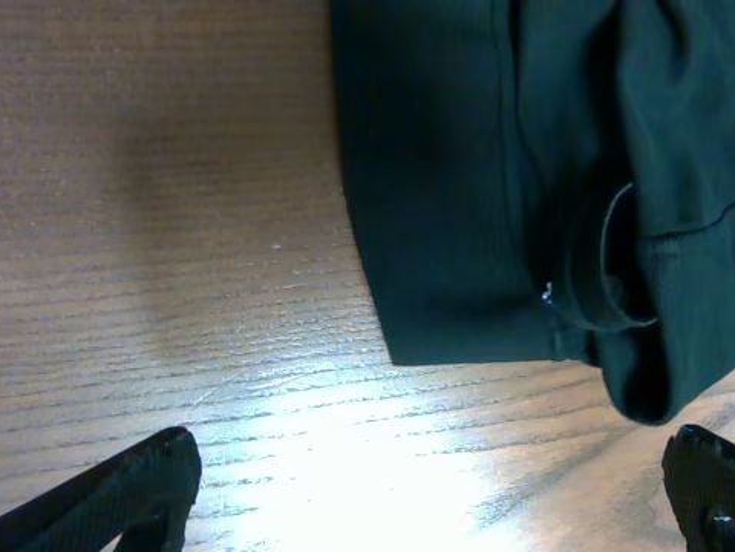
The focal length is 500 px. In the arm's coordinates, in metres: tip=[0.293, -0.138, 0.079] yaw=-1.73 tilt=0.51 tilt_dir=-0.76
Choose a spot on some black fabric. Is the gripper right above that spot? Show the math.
Black fabric: at (633, 163)
Going straight down, the gripper lands at: (355, 358)
Offset right in the picture: about 0.102 m
Offset up in the picture: about 0.074 m
Picture right, in the arm's axes = (cos(yaw), sin(yaw)) = (cos(-1.73), sin(-1.73)) = (-0.159, -0.987)
Picture up, in the arm's axes = (-sin(yaw), cos(yaw)) = (0.987, -0.159)
Move = offset right * picture right + offset up * picture up = 0.102 * (-0.159, -0.987) + 0.074 * (0.987, -0.159) = (0.057, -0.112) m
Target = tip + move = (0.293, -0.138) + (0.057, -0.112) = (0.350, -0.250) m
Distance to move = sqrt(0.057^2 + (-0.112)^2) = 0.126 m
Lined up (within 0.02 m)? 0.126 >= 0.02, so no
